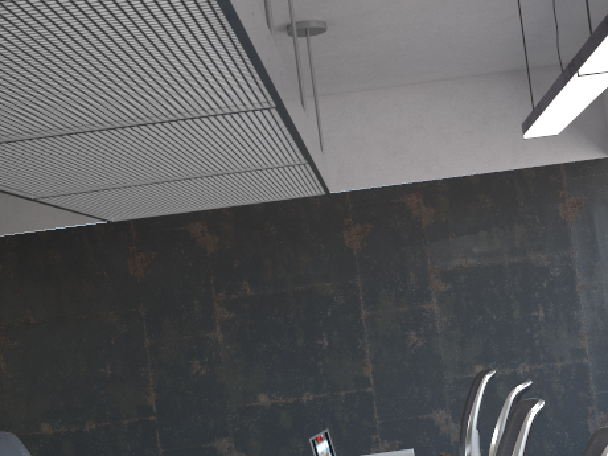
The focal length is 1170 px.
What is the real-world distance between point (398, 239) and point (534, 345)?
1424mm

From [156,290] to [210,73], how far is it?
6.53 m

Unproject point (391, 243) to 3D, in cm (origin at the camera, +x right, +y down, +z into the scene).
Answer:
(73, 13, 968)

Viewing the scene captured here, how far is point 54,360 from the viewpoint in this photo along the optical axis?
9817 mm

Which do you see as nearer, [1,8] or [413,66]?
[1,8]

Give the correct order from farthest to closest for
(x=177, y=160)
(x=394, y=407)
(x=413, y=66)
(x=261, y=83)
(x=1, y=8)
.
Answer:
(x=394, y=407)
(x=413, y=66)
(x=177, y=160)
(x=261, y=83)
(x=1, y=8)

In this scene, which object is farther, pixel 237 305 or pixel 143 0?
pixel 237 305

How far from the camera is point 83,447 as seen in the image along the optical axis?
9752 mm

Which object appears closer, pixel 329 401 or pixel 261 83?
pixel 261 83

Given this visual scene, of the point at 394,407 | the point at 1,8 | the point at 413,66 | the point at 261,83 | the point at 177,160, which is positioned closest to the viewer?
the point at 1,8

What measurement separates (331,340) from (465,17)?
321cm

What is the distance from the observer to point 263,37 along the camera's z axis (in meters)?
3.41

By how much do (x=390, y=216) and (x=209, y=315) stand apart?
5.59 ft

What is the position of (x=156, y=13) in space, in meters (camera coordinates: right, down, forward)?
(-0.33, -0.48, 2.70)

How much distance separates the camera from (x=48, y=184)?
17.6 ft

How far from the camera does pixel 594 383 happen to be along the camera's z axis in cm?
949

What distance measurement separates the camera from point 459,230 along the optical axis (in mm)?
9648

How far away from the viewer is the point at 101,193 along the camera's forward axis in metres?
5.96

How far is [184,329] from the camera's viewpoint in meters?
9.76

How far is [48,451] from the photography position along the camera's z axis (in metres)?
9.78

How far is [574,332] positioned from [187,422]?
3274 millimetres

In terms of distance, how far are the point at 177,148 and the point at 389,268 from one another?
5093mm

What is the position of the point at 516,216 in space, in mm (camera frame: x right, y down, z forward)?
(1759, -99, 9621)
